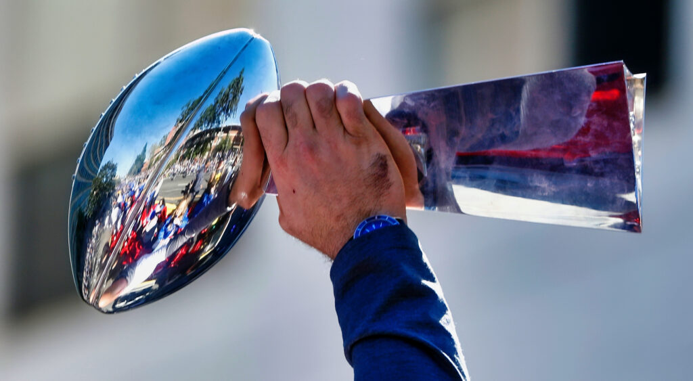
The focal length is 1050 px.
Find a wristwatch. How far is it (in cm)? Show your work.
Position in the image: (375, 225)
Endpoints: (353, 232), (403, 220)
Span in pixels = √((403 - 353)² + (232 - 220)²) = 51 px
Physical span ≈ 4.4 cm
Depth = focal length × physical span / span in pixels = 1050 × 4.4 / 51 = 90.6 cm
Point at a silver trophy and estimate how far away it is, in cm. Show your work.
Position in the image: (442, 128)
Endpoints: (73, 187), (642, 124)
Span in pixels = √((642 - 73)² + (187 - 124)²) = 572 px
Physical span ≈ 52.9 cm
Depth = focal length × physical span / span in pixels = 1050 × 52.9 / 572 = 97.1 cm
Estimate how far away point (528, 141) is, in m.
0.93
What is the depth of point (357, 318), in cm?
86.2
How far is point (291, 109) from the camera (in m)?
0.95
